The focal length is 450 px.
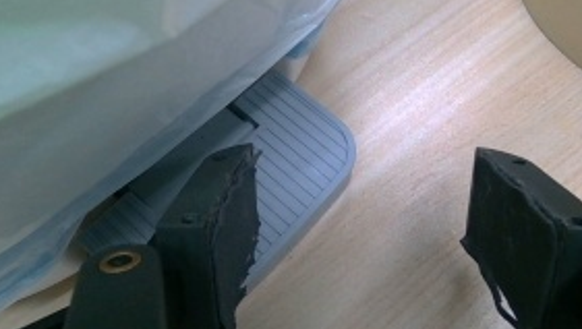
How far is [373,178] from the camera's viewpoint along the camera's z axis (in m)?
0.133

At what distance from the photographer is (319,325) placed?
0.373ft

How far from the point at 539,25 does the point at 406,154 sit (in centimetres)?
7.4

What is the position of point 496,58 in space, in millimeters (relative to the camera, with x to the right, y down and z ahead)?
(71, -37, 150)

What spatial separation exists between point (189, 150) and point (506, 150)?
0.097m

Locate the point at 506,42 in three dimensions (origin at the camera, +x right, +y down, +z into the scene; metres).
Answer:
(0.077, -0.043, 0.153)

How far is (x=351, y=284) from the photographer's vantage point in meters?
0.118

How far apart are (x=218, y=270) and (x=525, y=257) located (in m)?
0.054

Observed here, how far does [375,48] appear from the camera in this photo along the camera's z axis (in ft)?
0.524

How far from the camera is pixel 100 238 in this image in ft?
0.373

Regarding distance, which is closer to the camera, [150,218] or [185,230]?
[185,230]

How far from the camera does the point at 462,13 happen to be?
16.3cm

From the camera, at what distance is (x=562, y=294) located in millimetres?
71

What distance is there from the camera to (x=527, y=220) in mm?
77

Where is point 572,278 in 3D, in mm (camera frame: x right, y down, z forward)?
(46, 19, 70)

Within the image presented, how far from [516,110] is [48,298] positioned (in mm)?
146

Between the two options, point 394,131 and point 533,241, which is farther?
point 394,131

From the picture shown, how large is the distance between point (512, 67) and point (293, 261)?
99 millimetres

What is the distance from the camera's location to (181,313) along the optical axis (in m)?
0.076

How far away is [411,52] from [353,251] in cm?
7.7

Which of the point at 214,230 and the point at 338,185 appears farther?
the point at 338,185
